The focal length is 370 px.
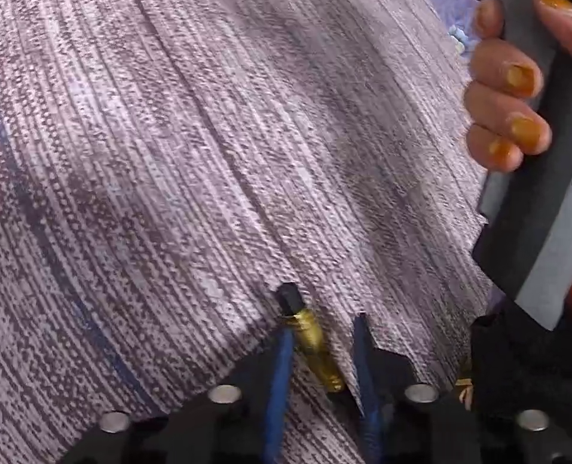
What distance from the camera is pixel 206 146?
0.133 meters

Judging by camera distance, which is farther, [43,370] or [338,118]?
[338,118]

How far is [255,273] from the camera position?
0.128 meters

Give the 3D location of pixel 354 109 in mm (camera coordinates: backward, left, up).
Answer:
(-197, -38, 70)

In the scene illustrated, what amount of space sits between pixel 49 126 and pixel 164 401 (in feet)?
0.306

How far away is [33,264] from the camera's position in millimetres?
86

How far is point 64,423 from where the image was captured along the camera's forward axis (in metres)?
0.076

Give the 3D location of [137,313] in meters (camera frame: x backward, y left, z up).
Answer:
(-0.100, 0.044, -0.024)

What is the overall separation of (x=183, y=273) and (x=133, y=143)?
0.156 feet

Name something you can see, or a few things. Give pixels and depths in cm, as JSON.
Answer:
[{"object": "purple woven tablecloth", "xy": [112, 128], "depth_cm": 11.2}]

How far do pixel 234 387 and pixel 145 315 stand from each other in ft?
0.124

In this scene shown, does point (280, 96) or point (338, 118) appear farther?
point (338, 118)

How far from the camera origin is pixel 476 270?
0.738ft

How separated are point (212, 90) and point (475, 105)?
0.102 metres

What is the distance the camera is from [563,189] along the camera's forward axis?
3.36 inches

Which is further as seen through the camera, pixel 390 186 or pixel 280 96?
pixel 390 186

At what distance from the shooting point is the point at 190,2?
0.151 meters

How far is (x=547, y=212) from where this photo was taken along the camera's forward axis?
8.9 cm
